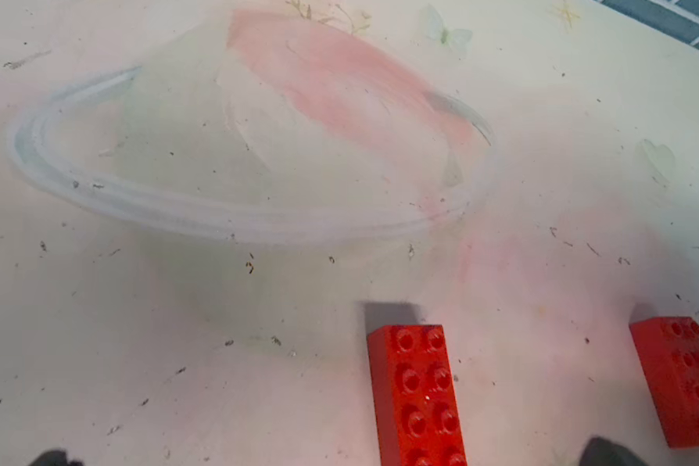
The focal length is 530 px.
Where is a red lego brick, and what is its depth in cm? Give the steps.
Location: (422, 453)
Endpoints: (375, 414), (456, 402)
Size in the image = √((456 - 375)² + (414 - 402)²) = 82 px
Real size ≈ 3.6 cm
Distance from the camera = focal length × real size / size in the image = 530 × 3.6 / 82 = 23.3 cm
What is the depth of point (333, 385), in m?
0.23
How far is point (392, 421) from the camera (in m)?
0.22
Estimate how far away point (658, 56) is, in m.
0.47
